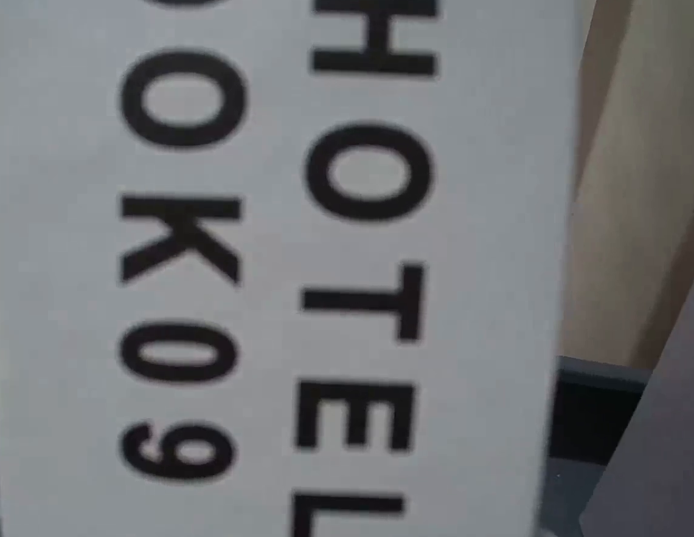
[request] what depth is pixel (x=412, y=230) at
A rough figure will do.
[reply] 5 cm
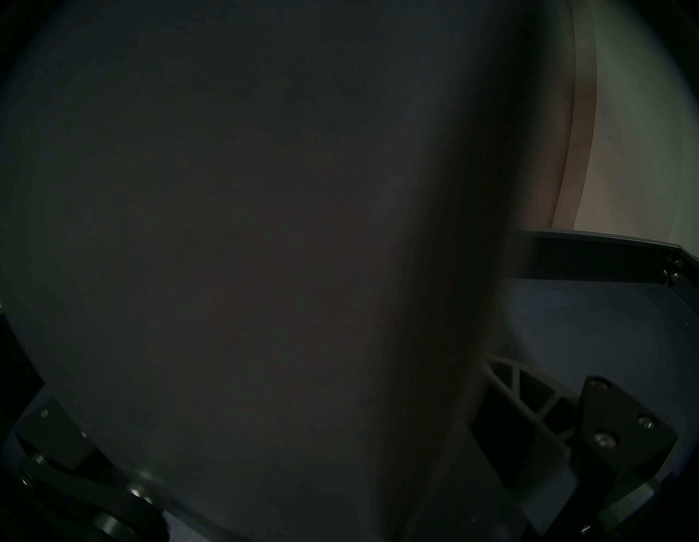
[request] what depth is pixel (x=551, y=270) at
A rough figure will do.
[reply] 25 cm
